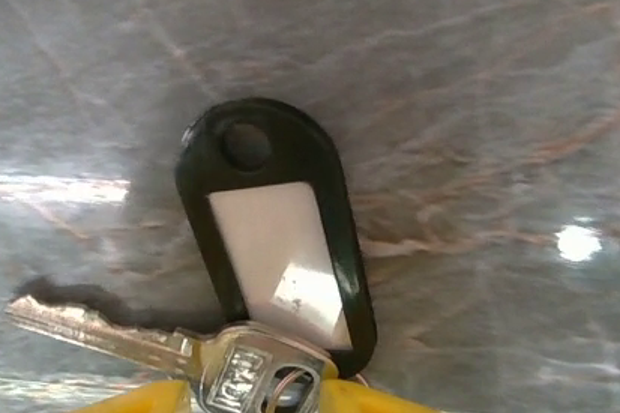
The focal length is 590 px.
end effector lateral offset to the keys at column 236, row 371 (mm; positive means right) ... -3
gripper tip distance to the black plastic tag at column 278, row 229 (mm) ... 32
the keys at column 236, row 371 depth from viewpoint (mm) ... 91
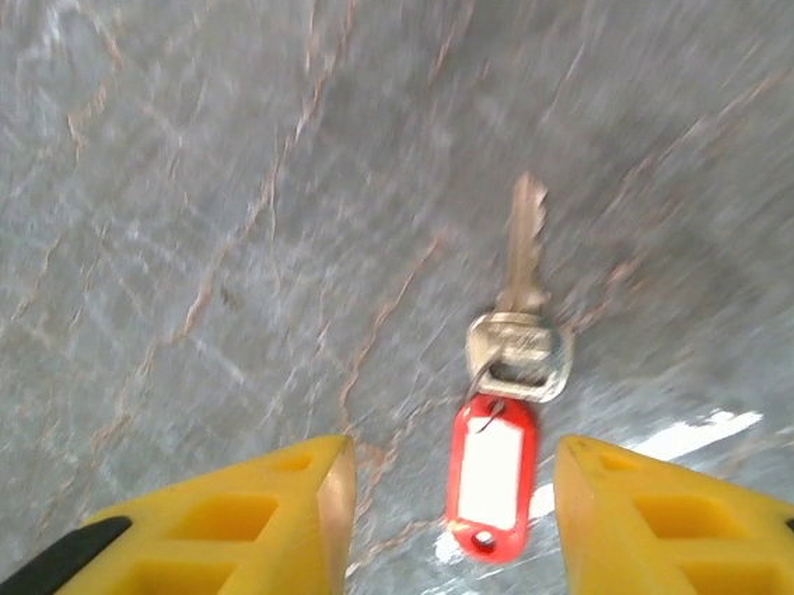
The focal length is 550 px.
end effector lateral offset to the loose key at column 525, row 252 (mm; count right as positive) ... 17
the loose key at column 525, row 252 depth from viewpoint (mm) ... 130
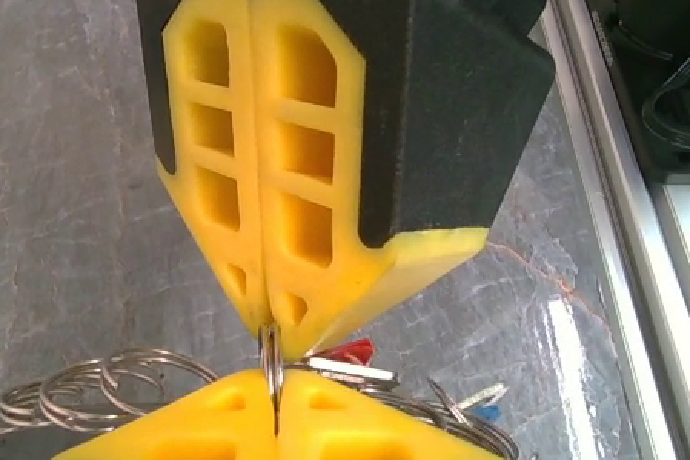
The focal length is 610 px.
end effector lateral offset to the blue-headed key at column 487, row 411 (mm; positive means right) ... 87
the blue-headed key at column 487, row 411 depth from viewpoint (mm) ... 248
